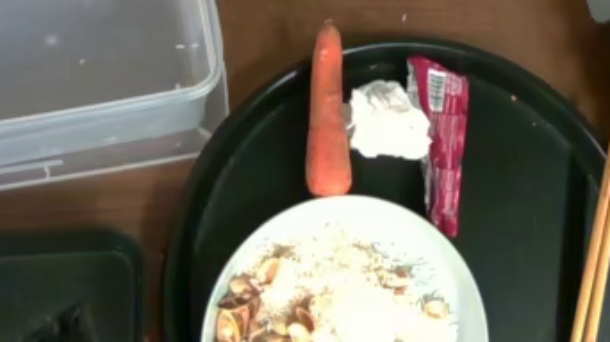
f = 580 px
Input: Is the statement 'the red snack wrapper is to the left of the gripper, as the camera sees it' false or true?
Output: false
Input: If someone slid the red snack wrapper farther out on the gripper's same side, would it move right or left as seen by the camera?
Output: right
